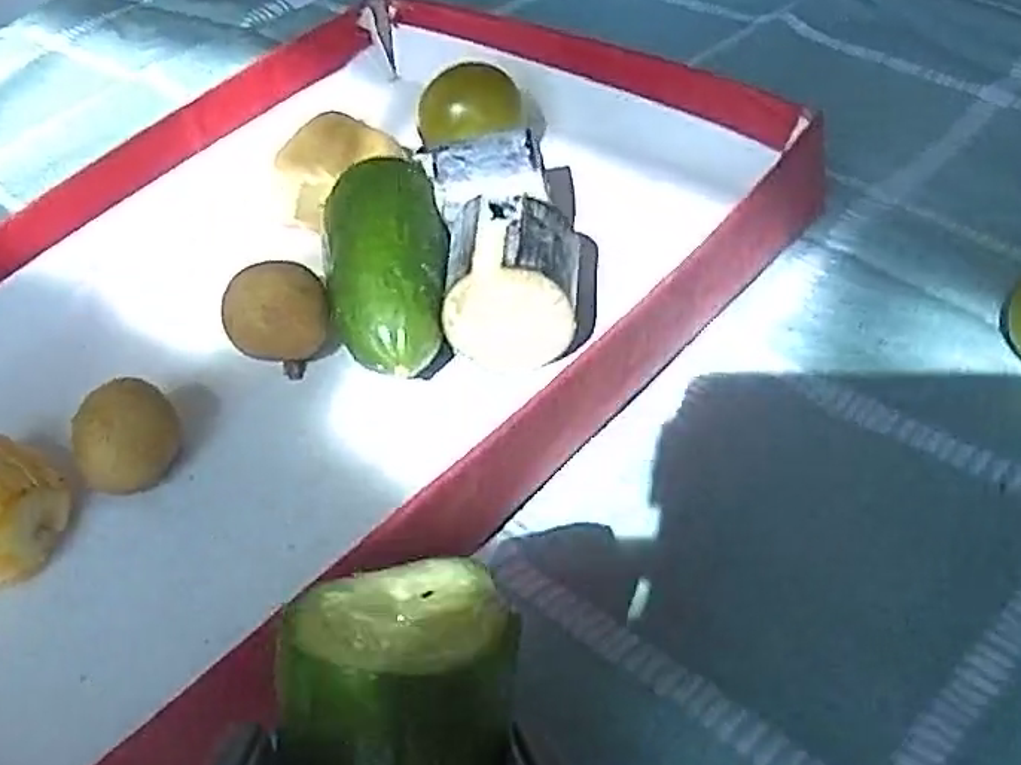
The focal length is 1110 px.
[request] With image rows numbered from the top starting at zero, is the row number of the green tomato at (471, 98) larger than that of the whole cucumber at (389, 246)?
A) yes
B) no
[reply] B
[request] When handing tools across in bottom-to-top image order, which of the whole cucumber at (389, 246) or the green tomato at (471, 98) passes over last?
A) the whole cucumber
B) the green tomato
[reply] B
